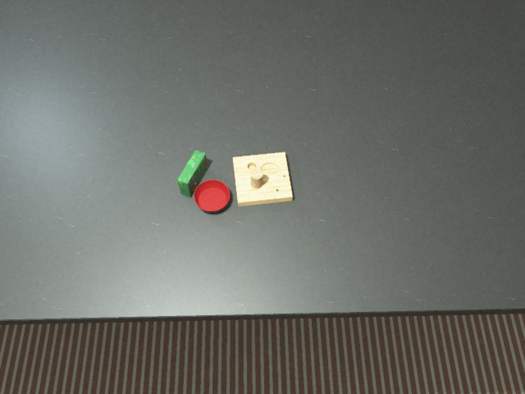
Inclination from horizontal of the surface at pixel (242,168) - 0 degrees
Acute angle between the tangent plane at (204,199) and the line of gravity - 90 degrees
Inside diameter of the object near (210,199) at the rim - 7 centimeters
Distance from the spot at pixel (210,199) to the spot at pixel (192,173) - 7 centimeters
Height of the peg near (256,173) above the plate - 4 centimeters
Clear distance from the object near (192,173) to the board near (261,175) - 5 centimeters
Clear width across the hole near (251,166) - 2 centimeters
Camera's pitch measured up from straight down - 29 degrees
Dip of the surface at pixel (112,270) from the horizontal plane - 0 degrees
